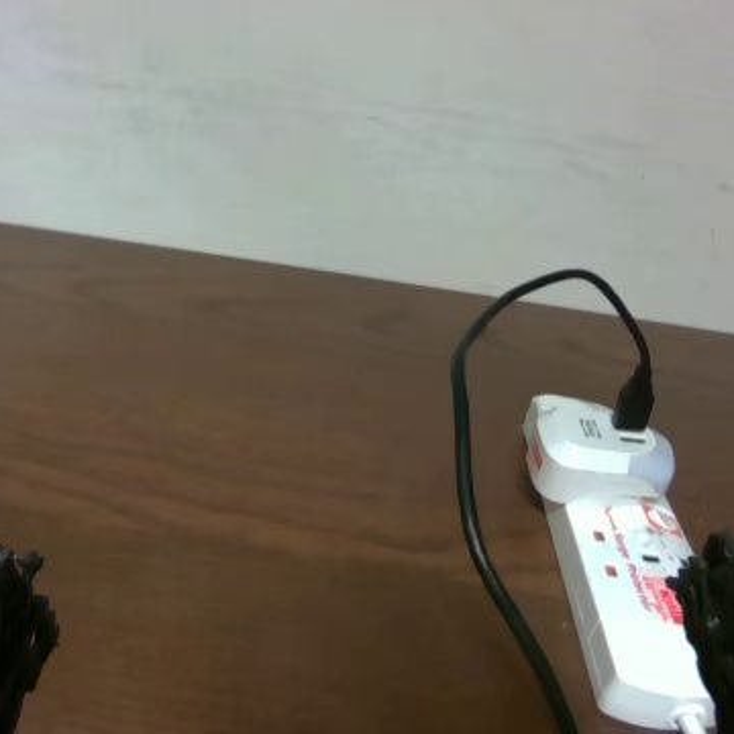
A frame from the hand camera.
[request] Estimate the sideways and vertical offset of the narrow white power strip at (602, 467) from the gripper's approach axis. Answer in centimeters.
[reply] right 13.2 centimeters and down 12.0 centimeters
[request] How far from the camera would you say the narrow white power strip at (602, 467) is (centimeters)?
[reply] roughly 34.2 centimeters
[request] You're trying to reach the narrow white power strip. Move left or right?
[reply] right
